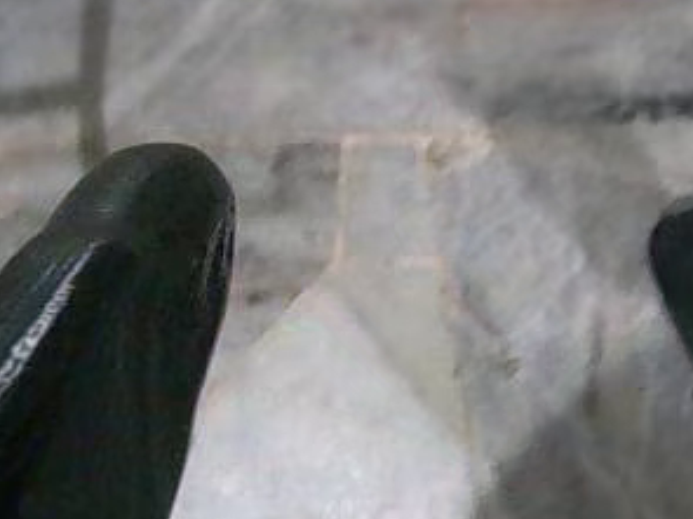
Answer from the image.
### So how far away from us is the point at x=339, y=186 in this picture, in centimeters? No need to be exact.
~70 cm

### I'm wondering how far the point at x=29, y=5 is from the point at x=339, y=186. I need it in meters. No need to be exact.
~0.29 m

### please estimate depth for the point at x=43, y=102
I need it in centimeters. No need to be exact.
~77 cm

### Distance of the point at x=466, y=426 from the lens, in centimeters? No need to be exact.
~69 cm

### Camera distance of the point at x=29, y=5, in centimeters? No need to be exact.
~77 cm

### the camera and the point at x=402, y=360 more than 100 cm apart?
no

